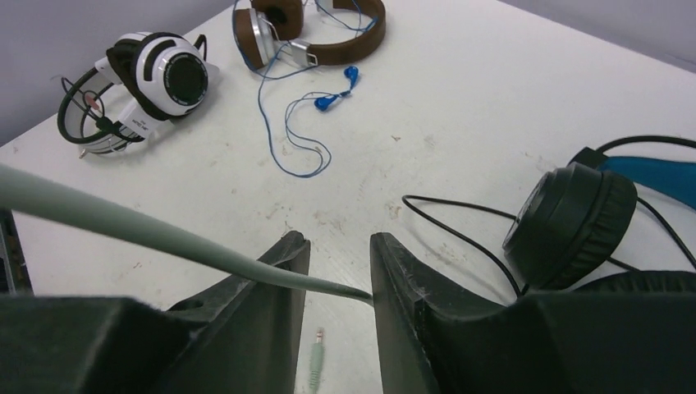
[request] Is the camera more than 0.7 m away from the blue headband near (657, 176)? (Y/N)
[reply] N
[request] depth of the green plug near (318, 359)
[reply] Approx. 0.305 m
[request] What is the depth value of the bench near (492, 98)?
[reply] Approx. 0.421 m
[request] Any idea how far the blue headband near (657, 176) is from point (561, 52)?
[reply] Approx. 0.212 m
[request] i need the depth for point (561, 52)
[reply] Approx. 0.440 m
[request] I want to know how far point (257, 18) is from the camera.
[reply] Approx. 0.485 m
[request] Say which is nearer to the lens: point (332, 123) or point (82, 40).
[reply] Point (332, 123)
